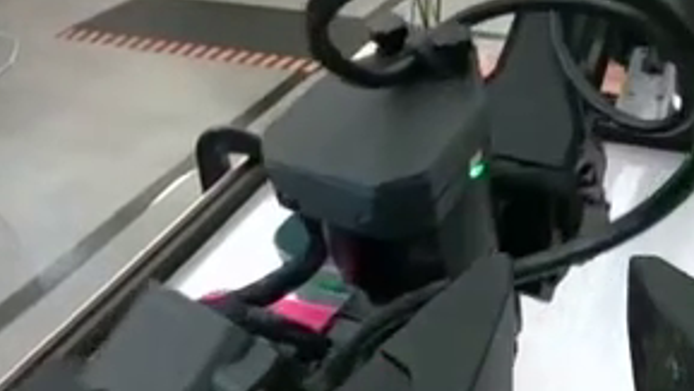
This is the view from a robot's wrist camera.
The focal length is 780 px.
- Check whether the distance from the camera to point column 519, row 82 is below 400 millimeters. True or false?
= true
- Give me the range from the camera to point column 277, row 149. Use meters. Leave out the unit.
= 0.231
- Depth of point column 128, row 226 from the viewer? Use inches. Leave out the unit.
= 87.2
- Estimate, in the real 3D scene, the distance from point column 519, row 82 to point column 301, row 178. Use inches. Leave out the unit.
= 5.4
